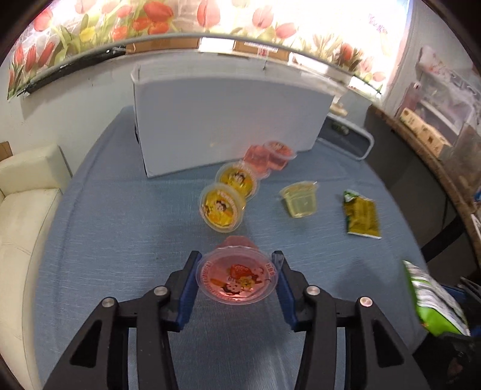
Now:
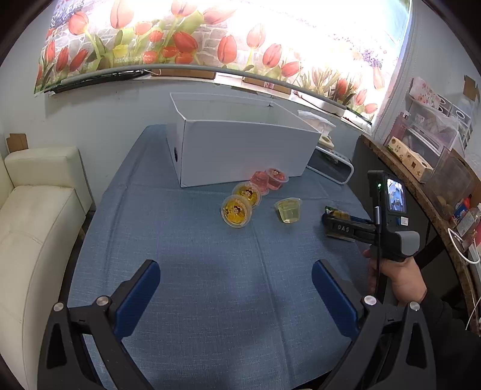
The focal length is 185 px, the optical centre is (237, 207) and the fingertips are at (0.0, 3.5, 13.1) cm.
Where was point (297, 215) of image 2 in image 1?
[312, 206]
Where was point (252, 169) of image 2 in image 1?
[245, 143]
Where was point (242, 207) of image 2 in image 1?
[229, 202]
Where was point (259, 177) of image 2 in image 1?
[255, 153]
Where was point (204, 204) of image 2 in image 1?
[176, 198]
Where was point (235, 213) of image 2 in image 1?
[220, 211]
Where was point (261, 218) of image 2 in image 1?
[260, 213]
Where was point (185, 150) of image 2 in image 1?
[142, 133]
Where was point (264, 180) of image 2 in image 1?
[263, 158]
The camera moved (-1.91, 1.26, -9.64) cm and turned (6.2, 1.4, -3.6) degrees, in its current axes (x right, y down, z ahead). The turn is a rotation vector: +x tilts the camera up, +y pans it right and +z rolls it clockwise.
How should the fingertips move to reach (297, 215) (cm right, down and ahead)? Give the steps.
Same point in image 1: (312, 206)
Lens distortion: small
Without the rotation = (312, 206) rotated by (-6.2, -1.4, 3.6) degrees = (307, 231)
Shift in y = 231 - 215 = 16 px
Pixels from centre = 231 - 207 = 24 px
Depth = (focal length * move down - pixels from centre * move ahead) / shift = (185 * 1.26 - 24 * (-9.64)) / 16 = (233.1 - (-231.36)) / 16 = 464.46 / 16 = 29.0 cm
Right of the camera ≈ 9.8 cm
Down from the camera ≈ 1.3 cm
From the fingertips = (right, down, depth) - fingertips = (9.8, 1.3, 29.0) - (0.0, 3.5, 13.1) = (9.8, -2.2, 15.9) cm
Would closing now pinch that exact spot? no
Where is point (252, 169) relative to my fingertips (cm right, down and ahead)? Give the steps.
Same point in image 1: (245, 143)
Lens distortion: small
Without the rotation = (245, 143) rotated by (-6.2, -1.4, 3.6) degrees = (244, 165)
Shift in x = 244 - 252 = -8 px, too small to triangulate
Depth by eye ≈ 34.5 cm
Right of the camera ≈ 2.8 cm
Down from the camera ≈ -7.3 cm
From the fingertips = (right, down, depth) - fingertips = (2.8, -7.3, 34.5) - (0.0, 3.5, 13.1) = (2.8, -10.8, 21.4) cm
Would closing now pinch that exact spot? no
